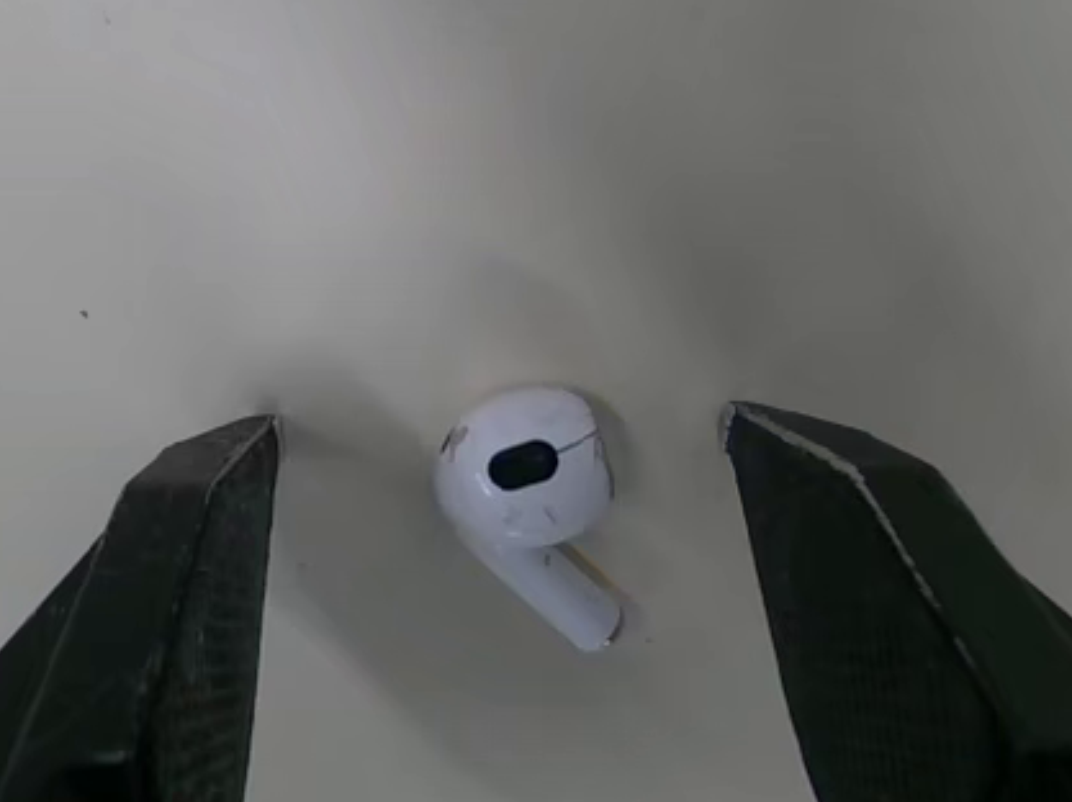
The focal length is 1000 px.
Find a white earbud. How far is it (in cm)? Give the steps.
Pixel: (525, 481)
Edge pixels: (453, 526), (602, 515)
Apparent size = √((602 − 453)² + (526 − 515)²) = 149 px
True size ≈ 1.5 cm
Depth = focal length × true size ÷ apparent size = 1000 × 1.5 ÷ 149 = 10.1 cm
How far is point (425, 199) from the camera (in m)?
0.096
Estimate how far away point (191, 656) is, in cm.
6.8
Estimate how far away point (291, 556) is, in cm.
10.8
